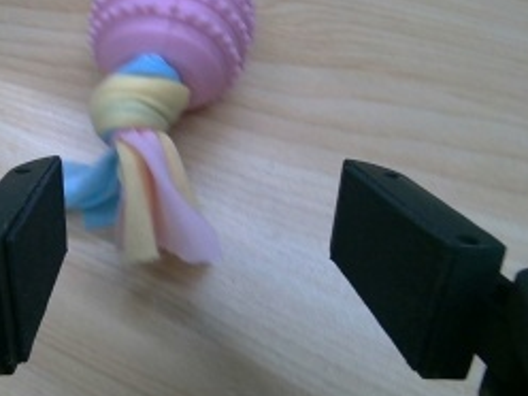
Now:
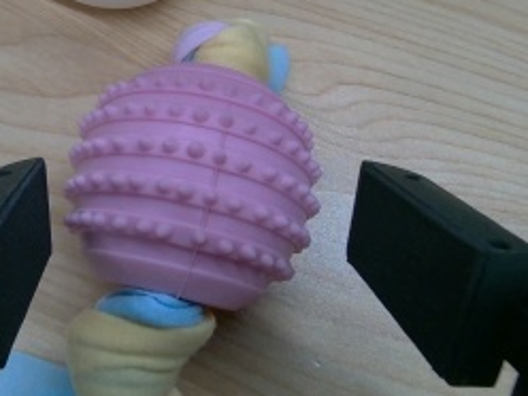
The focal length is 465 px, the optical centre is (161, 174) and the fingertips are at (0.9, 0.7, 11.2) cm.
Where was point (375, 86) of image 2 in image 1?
[310, 2]
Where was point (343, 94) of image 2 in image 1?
[286, 7]
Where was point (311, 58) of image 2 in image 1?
out of view
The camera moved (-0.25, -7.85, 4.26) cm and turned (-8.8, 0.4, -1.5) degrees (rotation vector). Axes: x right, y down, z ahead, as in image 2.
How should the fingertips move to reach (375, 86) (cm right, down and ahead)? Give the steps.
In image 1: (310, 2)
Lens distortion: small
Corrected for the turn = (310, 2) rotated by (8.8, -0.4, 1.5) degrees = (323, -80)
Shift in y = -80 - 86 = -166 px
Pixels from centre = -80 - 174 = -254 px
Depth = (focal length * move down - pixels from centre * move ahead) / shift = (465 * (-7.85) - (-254) * 4.26) / (-166) = (-3650.25 - (-1082.04)) / (-166) = -2568.21 / (-166) = 15.5 cm
Right of the camera = (x - centre x) * depth / focal length = (375 - 161) * 15.5 / 465 = 7.1 cm
Down from the camera = (y - centre y) * depth / focal length = (86 - 174) * 15.5 / 465 = -2.9 cm
Offset = (right, down, depth) - fingertips = (7.1, -2.9, 15.5) - (0.9, 0.7, 11.2) = (6.2, -3.6, 4.3) cm
Between the fingers? no
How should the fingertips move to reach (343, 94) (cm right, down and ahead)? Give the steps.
In image 1: (286, 7)
Lens distortion: small
Corrected for the turn = (286, 7) rotated by (8.8, -0.4, 1.5) degrees = (297, -75)
Shift in y = -75 - 94 = -169 px
Pixels from centre = -75 - 174 = -249 px
Depth = (focal length * move down - pixels from centre * move ahead) / shift = (465 * (-7.85) - (-249) * 4.26) / (-169) = (-3650.25 - (-1060.74)) / (-169) = -2589.51 / (-169) = 15.3 cm
Right of the camera = (x - centre x) * depth / focal length = (343 - 161) * 15.3 / 465 = 6.0 cm
Down from the camera = (y - centre y) * depth / focal length = (94 - 174) * 15.3 / 465 = -2.6 cm
Offset = (right, down, depth) - fingertips = (6.0, -2.6, 15.3) - (0.9, 0.7, 11.2) = (5.1, -3.3, 4.1) cm
Between the fingers? no
